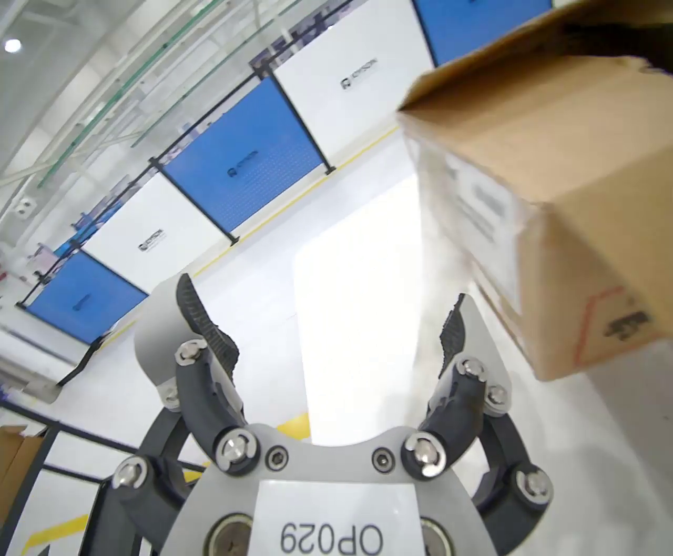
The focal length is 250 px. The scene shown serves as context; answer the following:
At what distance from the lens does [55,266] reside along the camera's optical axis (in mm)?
2955

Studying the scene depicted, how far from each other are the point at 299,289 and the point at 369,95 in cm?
295.8

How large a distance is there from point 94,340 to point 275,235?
3.433 meters

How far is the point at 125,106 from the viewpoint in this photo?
5.815 metres

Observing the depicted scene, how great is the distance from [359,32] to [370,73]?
35.6 cm

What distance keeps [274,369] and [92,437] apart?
31.24 inches

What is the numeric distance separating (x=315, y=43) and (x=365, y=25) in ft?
1.647

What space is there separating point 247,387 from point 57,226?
757.5cm

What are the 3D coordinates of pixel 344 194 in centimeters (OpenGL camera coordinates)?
(15.6, 81.1, -226.7)

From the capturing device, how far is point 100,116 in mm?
5623

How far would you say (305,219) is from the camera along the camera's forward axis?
239.5 centimetres

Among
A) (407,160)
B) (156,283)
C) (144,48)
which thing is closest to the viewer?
(407,160)

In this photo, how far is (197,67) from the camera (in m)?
5.891

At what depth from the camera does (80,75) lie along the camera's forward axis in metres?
5.309

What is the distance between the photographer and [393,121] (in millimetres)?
2773

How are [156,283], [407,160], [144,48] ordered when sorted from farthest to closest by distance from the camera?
[144,48]
[156,283]
[407,160]

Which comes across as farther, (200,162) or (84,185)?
(84,185)

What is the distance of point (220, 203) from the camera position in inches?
113.06

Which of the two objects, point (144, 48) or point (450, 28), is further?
point (144, 48)

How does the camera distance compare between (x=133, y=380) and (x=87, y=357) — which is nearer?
(x=133, y=380)

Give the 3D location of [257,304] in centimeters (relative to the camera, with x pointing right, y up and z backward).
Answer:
(-52.6, -14.9, -189.5)

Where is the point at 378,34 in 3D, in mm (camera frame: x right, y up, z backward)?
(490, 2385, -2270)

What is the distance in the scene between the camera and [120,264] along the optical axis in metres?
3.032
